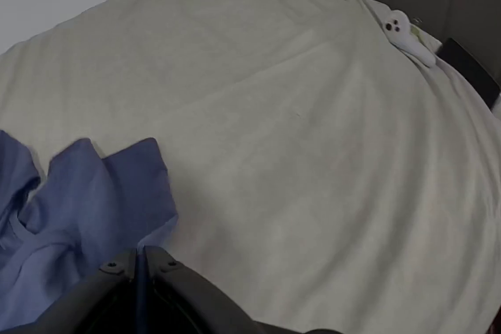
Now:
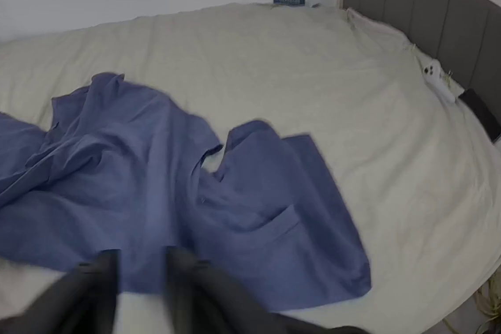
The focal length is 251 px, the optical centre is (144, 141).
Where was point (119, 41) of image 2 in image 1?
out of view
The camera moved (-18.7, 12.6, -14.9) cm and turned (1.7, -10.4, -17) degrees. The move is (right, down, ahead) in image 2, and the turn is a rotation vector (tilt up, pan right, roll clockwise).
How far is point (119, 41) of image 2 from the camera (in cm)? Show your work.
In image 1: out of view, so can't triangulate
Depth ~ 75.7 cm
